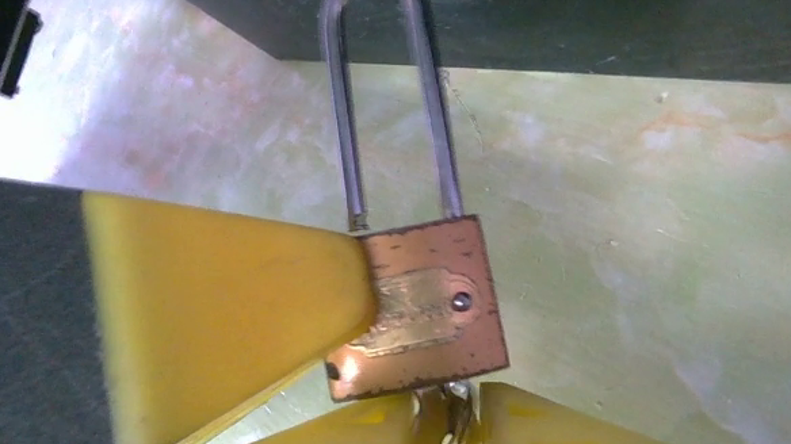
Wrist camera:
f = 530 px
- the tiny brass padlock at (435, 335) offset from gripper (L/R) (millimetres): 2 left
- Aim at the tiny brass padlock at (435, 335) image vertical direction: up
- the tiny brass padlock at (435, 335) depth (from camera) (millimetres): 83
